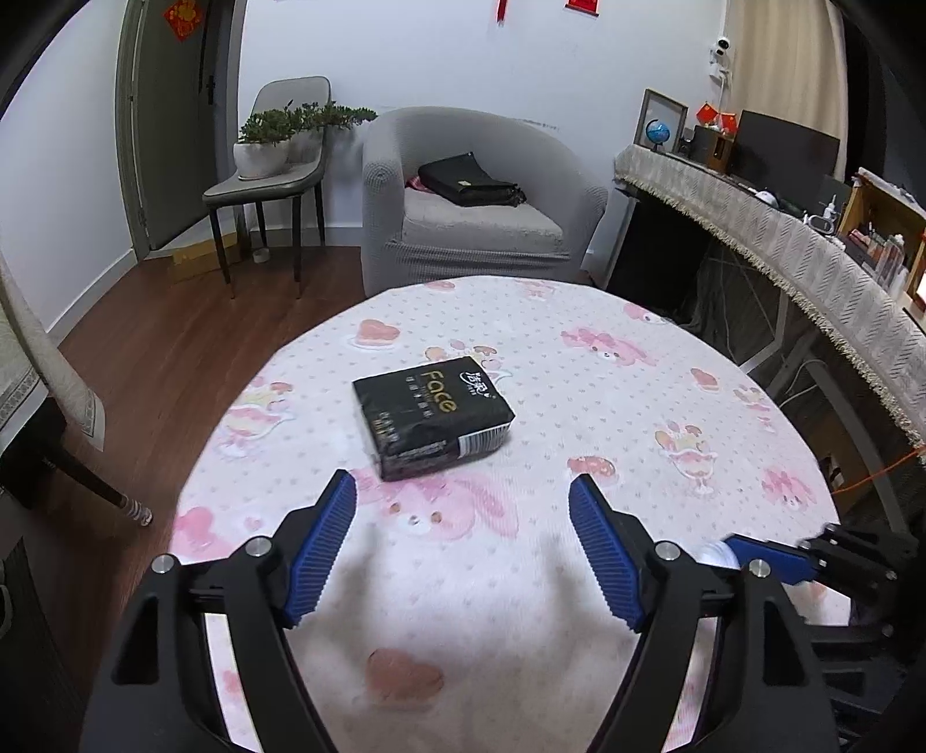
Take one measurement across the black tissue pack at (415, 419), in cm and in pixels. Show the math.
True span ≈ 7.1 cm
Opposite edges: (367, 434), (501, 395)
Span in the image = sqrt((501 - 367)^2 + (434 - 395)^2) = 140 px
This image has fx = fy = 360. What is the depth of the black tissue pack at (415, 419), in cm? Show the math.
Distance from the camera = focal length * true span / span in the image = 360 * 7.1 / 140 = 18.3 cm
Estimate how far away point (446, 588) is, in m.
0.133
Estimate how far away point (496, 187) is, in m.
1.028
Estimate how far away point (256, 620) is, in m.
0.049
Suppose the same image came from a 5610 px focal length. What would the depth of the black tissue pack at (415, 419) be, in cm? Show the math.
Distance from the camera = focal length * true span / span in the image = 5610 * 7.1 / 140 = 284.5 cm
